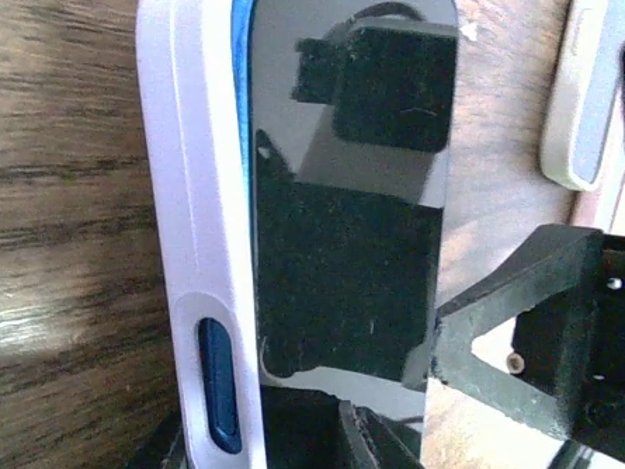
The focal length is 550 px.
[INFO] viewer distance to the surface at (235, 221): 6.1 centimetres.
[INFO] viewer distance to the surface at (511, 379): 15.6 centimetres.
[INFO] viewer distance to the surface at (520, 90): 20.8 centimetres.
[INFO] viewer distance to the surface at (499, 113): 19.4 centimetres.
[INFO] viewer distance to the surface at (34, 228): 6.7 centimetres.
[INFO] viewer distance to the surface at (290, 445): 7.9 centimetres.
